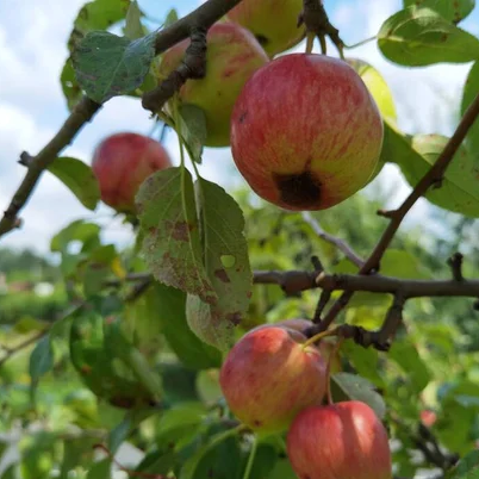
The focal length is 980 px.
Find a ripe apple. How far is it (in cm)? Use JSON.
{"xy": [306, 132], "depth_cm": 37.4}
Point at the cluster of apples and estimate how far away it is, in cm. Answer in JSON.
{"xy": [303, 412], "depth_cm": 46.7}
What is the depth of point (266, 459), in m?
0.53
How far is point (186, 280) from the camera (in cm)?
37.6
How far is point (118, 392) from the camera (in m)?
0.56
